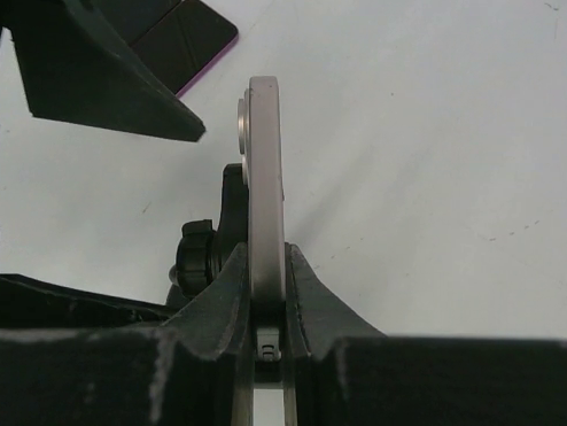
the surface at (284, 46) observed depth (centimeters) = 44.5
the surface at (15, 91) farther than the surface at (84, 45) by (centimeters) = 25.2
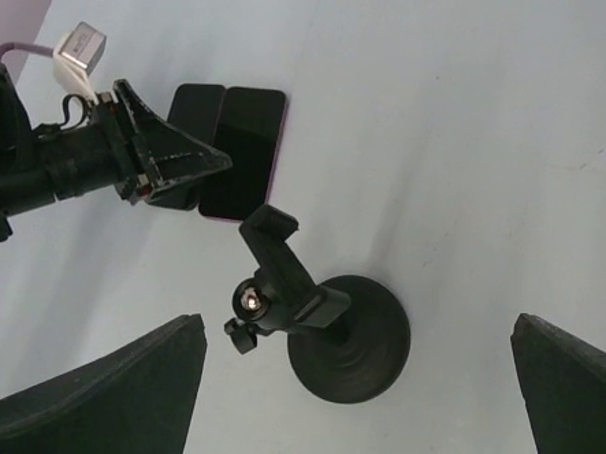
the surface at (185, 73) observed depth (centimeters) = 66.1
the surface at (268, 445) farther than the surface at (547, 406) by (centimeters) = 36.3
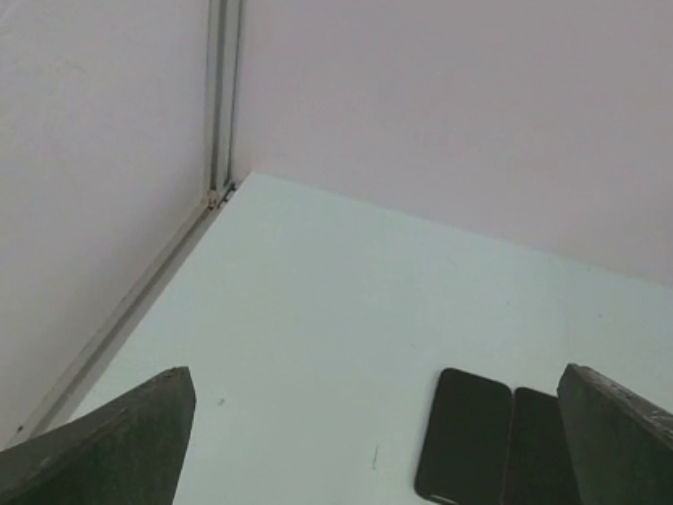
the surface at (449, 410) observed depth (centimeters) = 57.3
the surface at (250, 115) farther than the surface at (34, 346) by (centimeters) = 27.0
